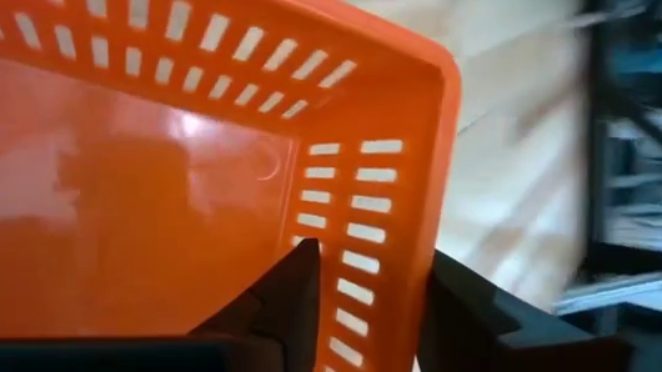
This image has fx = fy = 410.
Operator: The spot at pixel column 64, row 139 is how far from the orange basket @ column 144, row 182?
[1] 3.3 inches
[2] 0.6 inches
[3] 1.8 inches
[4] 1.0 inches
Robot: [4]
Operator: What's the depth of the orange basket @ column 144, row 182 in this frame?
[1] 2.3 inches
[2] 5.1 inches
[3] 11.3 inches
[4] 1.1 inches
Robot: [2]
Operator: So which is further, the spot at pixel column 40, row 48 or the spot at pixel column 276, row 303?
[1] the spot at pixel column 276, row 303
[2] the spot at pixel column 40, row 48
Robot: [2]
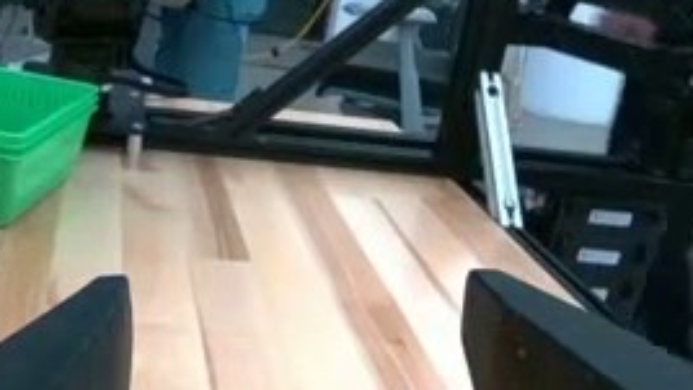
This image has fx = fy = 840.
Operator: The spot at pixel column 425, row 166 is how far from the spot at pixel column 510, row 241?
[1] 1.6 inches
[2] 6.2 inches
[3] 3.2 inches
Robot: [2]
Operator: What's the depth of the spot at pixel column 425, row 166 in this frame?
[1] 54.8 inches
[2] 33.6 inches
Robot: [2]
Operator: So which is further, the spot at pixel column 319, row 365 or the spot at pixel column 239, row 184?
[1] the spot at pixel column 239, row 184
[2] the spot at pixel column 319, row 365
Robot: [1]
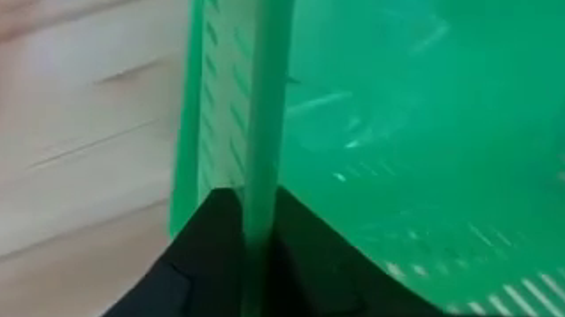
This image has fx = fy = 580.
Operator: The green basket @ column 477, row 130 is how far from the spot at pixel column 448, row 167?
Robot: 0.6 inches
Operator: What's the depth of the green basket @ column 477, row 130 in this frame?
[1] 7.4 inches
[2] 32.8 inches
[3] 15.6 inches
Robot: [1]
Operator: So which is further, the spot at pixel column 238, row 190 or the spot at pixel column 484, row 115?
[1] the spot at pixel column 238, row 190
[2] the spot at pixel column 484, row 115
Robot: [2]
